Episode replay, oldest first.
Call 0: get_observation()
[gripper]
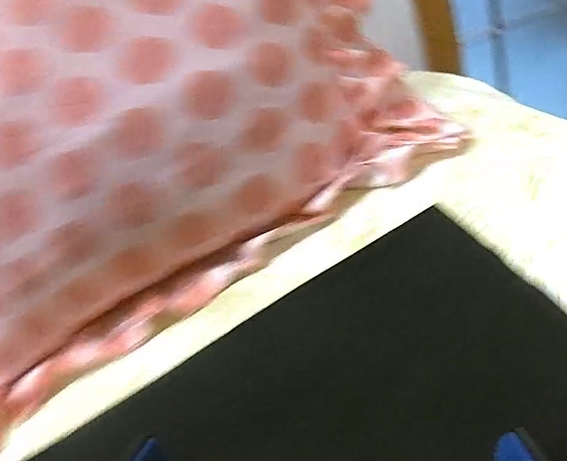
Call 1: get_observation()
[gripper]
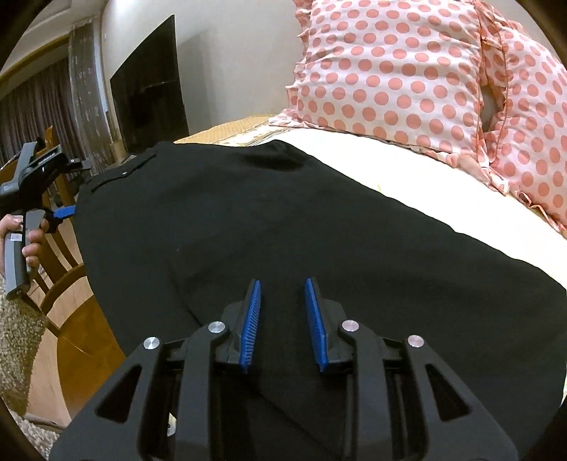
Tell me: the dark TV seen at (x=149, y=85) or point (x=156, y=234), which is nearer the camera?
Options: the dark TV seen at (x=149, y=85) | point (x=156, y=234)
point (x=156, y=234)

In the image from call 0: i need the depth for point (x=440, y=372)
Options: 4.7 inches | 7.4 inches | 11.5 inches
7.4 inches

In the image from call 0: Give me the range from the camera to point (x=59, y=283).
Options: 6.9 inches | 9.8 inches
9.8 inches

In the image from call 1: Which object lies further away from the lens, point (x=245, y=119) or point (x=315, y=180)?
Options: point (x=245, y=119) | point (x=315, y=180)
point (x=245, y=119)

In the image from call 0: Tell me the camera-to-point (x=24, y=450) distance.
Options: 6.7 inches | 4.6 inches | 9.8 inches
9.8 inches

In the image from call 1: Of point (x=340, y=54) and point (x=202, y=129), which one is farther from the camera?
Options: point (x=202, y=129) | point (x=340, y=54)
point (x=202, y=129)

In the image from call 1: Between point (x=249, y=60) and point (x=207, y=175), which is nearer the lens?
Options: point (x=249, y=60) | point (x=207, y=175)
point (x=207, y=175)

